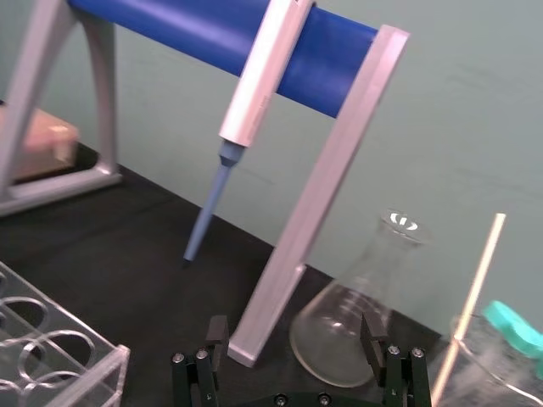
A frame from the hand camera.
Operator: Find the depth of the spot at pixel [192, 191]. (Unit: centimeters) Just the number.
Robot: 80.7
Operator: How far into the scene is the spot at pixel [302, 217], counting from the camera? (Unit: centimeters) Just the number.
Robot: 25.1
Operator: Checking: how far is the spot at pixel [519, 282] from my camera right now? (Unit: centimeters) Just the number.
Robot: 58.8
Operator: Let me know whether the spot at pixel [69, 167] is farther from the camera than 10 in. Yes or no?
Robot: yes
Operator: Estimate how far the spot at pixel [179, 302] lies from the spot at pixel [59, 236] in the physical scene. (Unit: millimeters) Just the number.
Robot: 142
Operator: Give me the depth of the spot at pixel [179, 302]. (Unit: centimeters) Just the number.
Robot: 31.5
